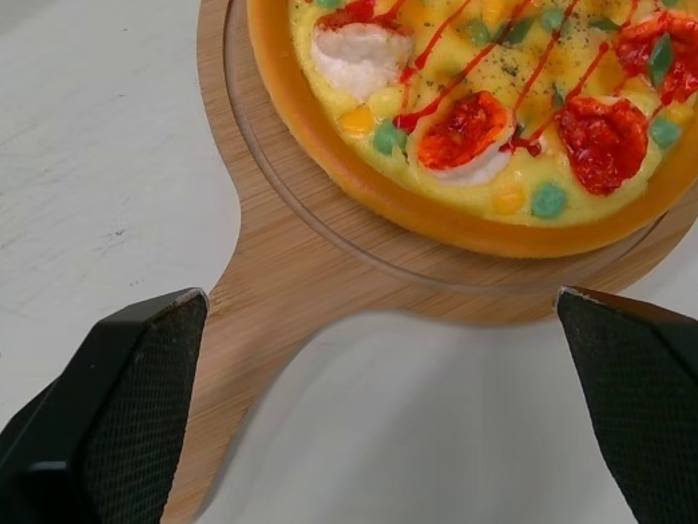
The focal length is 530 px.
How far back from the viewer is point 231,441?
0.148 meters

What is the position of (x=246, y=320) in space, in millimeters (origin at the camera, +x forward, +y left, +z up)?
(150, 29, -17)

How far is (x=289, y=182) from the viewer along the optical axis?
0.160m

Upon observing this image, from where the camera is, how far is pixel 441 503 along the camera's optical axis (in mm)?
152

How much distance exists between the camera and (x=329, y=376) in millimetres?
155

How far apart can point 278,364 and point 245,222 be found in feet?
0.140

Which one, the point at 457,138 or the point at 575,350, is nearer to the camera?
the point at 575,350

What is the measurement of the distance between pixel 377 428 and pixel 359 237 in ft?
0.185

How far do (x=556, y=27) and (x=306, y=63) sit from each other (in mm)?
82

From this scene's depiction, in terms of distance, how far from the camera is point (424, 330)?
162 millimetres

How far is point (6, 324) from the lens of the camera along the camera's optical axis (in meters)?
0.150

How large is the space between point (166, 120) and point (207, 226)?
3.8 centimetres

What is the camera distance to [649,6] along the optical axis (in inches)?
6.79

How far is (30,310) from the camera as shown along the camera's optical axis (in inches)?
5.97

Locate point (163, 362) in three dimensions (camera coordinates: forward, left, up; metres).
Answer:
(0.080, 0.028, -0.015)

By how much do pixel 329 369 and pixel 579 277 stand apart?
0.272 feet

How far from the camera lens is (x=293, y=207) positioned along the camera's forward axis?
159 mm

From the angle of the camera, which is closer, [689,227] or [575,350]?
[575,350]

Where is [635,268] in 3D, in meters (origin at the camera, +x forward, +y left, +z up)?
(0.167, -0.091, -0.002)

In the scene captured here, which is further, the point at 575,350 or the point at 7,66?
the point at 7,66

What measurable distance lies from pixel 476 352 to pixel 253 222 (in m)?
0.079
